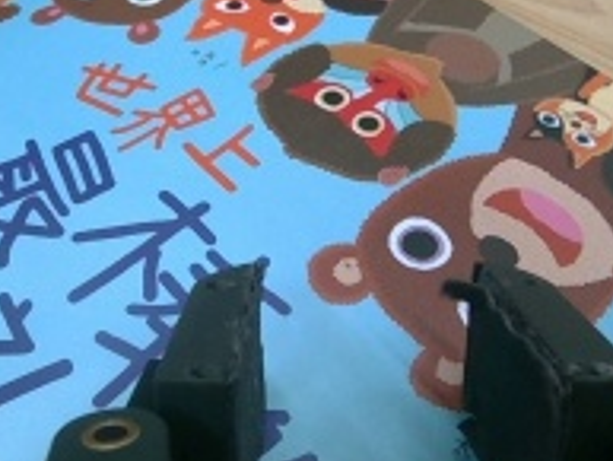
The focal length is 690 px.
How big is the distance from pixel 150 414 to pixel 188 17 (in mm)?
125

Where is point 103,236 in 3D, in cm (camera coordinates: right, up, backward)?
(-3.8, -0.1, -13.1)

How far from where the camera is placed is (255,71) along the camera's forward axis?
15.8cm

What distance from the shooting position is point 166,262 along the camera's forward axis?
127 millimetres

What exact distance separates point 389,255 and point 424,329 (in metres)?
0.016

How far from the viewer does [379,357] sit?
0.114 meters

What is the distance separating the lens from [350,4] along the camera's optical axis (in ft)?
0.564

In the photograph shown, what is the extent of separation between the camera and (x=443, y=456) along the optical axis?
0.339ft

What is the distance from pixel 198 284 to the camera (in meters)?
0.090

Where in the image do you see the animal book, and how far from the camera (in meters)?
(115, 138), 0.147 meters

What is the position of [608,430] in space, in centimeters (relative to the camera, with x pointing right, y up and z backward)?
(3.0, -2.0, -6.7)

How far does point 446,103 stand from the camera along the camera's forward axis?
150mm

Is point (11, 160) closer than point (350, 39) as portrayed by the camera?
Yes

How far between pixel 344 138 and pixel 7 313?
73mm

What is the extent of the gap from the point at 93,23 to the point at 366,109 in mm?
72

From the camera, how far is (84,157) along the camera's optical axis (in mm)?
144

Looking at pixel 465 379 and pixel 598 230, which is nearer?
pixel 465 379
